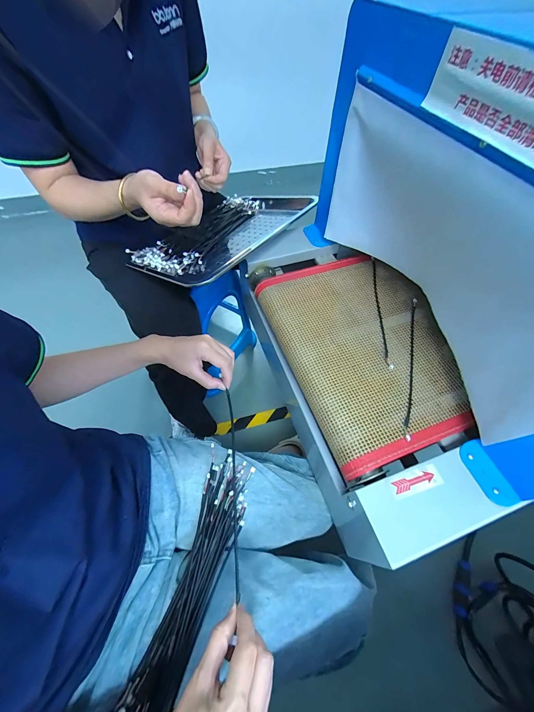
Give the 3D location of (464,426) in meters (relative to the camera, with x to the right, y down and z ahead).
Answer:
(0.290, 0.103, 0.404)

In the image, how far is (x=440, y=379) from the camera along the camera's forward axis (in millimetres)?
450

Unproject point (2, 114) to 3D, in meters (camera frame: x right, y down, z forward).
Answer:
(-0.420, -0.383, 0.435)

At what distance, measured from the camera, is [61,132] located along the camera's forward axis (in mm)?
470

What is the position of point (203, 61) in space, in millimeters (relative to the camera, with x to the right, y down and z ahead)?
(-146, -671, 626)

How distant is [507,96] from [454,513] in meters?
0.43

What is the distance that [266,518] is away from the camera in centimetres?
44.5

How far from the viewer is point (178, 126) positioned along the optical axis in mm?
562

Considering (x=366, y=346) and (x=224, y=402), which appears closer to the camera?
(x=366, y=346)

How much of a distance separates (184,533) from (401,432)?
34.7 cm

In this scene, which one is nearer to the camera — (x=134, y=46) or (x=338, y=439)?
(x=338, y=439)

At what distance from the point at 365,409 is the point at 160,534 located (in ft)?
1.14

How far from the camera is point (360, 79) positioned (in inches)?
16.78

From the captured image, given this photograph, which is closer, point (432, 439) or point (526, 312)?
point (526, 312)

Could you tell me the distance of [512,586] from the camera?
0.77 m

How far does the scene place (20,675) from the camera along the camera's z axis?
21.0 centimetres

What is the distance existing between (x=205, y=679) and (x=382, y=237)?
1.984ft

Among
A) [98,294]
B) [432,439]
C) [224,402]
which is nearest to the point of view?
[432,439]

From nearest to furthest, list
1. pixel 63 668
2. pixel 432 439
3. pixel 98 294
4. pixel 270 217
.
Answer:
pixel 63 668 → pixel 432 439 → pixel 270 217 → pixel 98 294

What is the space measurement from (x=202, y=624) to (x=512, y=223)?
0.58m

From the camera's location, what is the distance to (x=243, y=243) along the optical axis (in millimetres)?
596

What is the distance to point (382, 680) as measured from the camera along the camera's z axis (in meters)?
0.71

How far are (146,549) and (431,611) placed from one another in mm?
880
